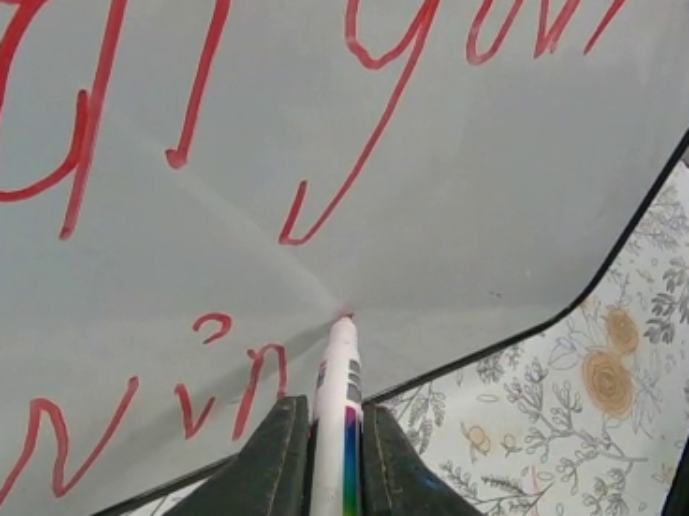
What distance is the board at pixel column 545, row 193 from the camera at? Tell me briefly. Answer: The board at pixel column 545, row 193 is at a depth of 0.232 metres.
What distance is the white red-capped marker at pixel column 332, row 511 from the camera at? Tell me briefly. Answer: The white red-capped marker at pixel column 332, row 511 is at a depth of 0.103 metres.
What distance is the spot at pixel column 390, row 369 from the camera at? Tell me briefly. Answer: The spot at pixel column 390, row 369 is at a depth of 0.256 metres.
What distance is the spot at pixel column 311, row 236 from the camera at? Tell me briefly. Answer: The spot at pixel column 311, row 236 is at a depth of 0.178 metres.
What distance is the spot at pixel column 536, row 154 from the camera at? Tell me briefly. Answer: The spot at pixel column 536, row 154 is at a depth of 0.212 metres.
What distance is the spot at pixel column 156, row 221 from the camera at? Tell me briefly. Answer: The spot at pixel column 156, row 221 is at a depth of 0.146 metres.
